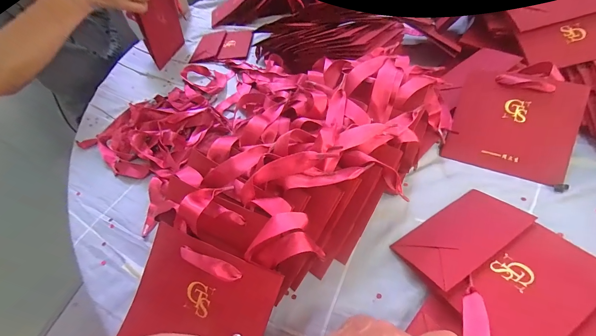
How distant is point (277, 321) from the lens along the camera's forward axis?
25.7 cm

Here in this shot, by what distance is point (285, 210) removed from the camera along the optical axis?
0.24 meters

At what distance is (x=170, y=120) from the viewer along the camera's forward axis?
41.9 centimetres

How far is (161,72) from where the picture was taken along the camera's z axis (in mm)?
611

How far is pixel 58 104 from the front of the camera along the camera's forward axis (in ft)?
2.34

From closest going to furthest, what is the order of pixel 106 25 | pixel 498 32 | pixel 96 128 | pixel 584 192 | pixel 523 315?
pixel 523 315 < pixel 584 192 < pixel 498 32 < pixel 96 128 < pixel 106 25

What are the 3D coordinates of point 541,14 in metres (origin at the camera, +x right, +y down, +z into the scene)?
(0.389, -0.245, 0.411)

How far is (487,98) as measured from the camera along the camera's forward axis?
365 millimetres

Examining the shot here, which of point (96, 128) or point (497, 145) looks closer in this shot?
point (497, 145)

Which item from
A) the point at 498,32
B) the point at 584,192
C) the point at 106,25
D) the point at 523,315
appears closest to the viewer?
the point at 523,315

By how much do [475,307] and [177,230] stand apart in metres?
0.28

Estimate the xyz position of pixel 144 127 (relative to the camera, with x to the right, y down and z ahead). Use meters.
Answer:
(-0.253, -0.066, 0.424)

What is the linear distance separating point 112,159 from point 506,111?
58.8 cm

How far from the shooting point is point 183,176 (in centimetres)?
27.5

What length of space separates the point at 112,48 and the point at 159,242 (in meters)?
0.76

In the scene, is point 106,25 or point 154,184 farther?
point 106,25

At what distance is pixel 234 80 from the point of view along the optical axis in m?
0.55

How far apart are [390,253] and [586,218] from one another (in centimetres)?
22.8

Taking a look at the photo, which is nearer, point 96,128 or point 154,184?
point 154,184

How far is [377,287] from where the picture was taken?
0.881ft

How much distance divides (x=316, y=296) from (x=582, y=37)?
1.820 feet

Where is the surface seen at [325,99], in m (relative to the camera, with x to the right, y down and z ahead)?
(0.032, -0.080, 0.301)

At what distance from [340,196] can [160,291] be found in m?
0.20
